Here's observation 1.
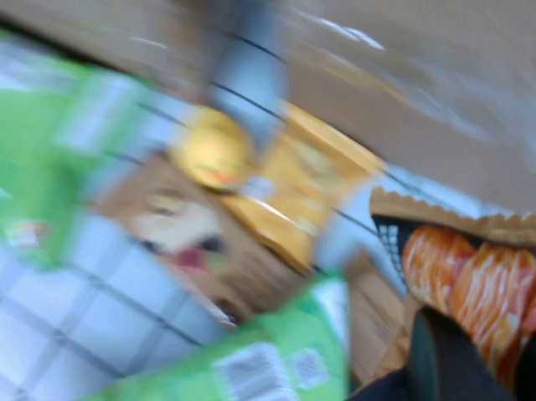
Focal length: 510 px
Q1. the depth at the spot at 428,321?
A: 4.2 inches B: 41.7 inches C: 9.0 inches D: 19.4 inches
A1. A

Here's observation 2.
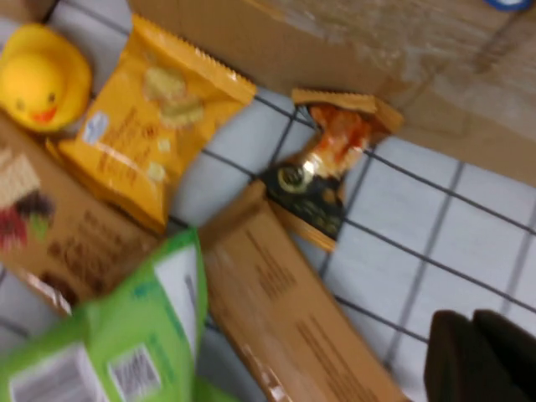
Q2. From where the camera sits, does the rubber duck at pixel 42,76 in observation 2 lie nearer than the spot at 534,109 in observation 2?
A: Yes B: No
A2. B

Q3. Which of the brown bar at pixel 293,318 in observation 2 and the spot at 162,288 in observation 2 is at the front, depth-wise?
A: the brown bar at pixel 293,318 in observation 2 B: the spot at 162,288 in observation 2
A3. B

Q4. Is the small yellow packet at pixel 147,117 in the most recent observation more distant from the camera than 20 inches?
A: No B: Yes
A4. A

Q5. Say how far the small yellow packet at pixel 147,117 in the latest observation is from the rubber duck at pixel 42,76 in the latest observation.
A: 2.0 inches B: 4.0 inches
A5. A

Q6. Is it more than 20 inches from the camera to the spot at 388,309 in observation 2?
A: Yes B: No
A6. B

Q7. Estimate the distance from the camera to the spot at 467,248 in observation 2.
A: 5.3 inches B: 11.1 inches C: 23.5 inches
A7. B

